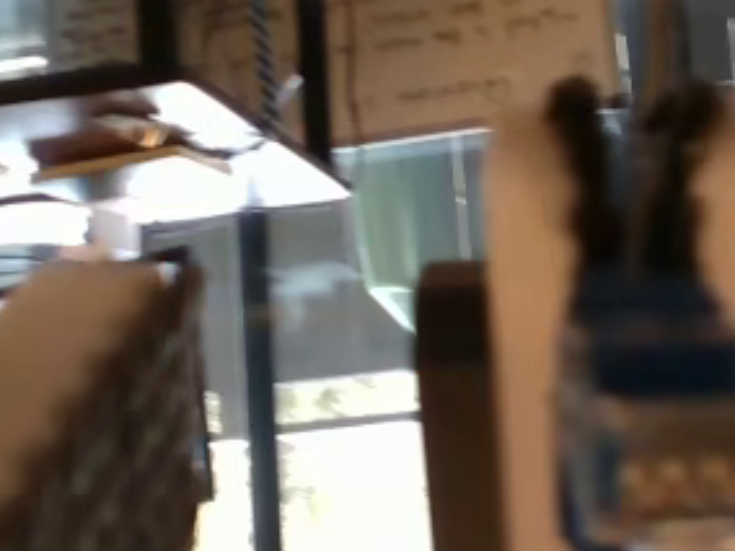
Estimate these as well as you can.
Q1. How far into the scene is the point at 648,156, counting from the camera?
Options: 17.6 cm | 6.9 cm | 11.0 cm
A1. 11.0 cm

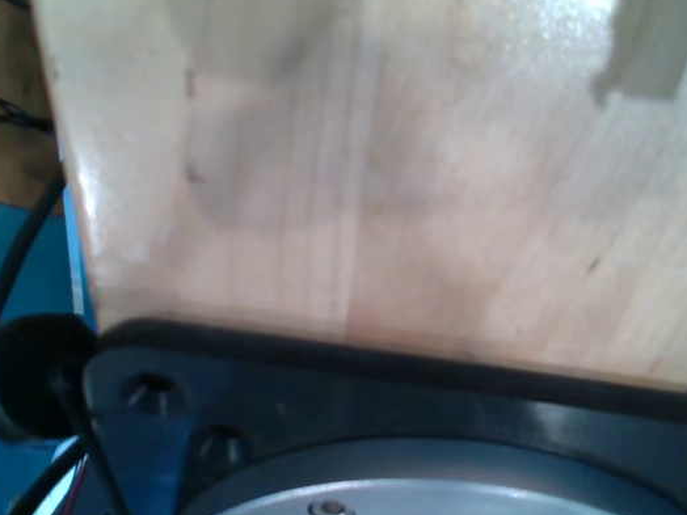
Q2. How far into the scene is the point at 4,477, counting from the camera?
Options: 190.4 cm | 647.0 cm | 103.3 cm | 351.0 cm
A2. 103.3 cm

